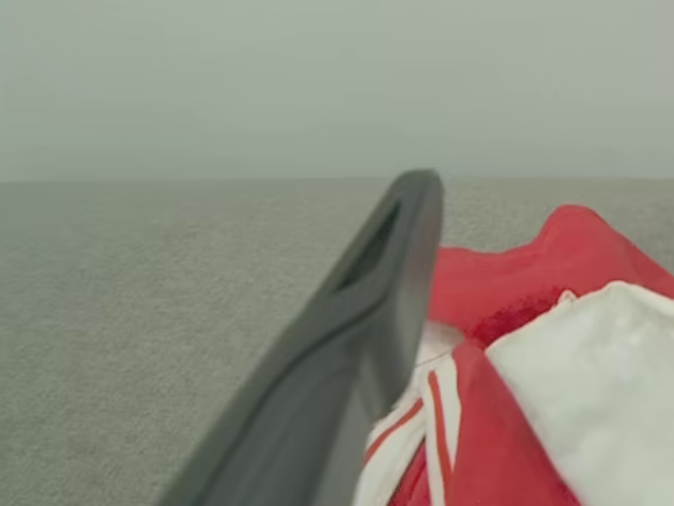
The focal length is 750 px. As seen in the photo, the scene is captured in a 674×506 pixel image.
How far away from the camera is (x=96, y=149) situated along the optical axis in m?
0.868

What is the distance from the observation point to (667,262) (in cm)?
34.4

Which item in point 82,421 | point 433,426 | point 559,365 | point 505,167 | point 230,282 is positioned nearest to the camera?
point 559,365

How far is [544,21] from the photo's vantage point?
0.575 meters

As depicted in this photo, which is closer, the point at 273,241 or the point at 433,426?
the point at 433,426

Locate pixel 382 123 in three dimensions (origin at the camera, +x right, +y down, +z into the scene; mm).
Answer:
(39, -118, 694)

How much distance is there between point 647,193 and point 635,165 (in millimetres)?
195

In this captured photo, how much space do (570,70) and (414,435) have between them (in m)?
0.422

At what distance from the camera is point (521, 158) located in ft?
2.127

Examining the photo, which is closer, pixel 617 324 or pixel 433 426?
pixel 617 324

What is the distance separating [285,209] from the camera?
1.685ft

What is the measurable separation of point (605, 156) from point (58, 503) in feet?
1.520

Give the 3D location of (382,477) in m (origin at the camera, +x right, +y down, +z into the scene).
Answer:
(0.015, 0.070, 0.250)

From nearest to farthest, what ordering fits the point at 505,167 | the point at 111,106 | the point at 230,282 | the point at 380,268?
1. the point at 380,268
2. the point at 230,282
3. the point at 505,167
4. the point at 111,106

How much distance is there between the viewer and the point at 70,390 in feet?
1.263

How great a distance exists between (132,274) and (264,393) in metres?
0.403

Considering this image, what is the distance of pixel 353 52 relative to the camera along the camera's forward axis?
0.670 meters

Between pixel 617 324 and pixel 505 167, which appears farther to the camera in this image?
pixel 505 167

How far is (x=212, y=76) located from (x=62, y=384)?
1.397ft

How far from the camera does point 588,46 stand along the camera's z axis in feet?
1.863

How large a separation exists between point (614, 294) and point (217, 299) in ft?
0.802

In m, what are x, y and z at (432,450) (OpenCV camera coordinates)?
(0.030, 0.061, 0.242)

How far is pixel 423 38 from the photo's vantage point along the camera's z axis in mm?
633
